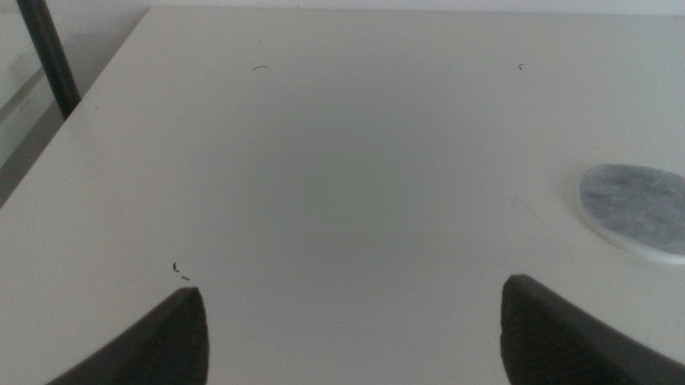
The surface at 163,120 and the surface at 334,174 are 157 millimeters apart.
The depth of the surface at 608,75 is 472 millimeters.
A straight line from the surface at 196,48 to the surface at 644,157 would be 420 millimeters long.
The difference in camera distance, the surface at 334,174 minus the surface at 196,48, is -158 millimeters.
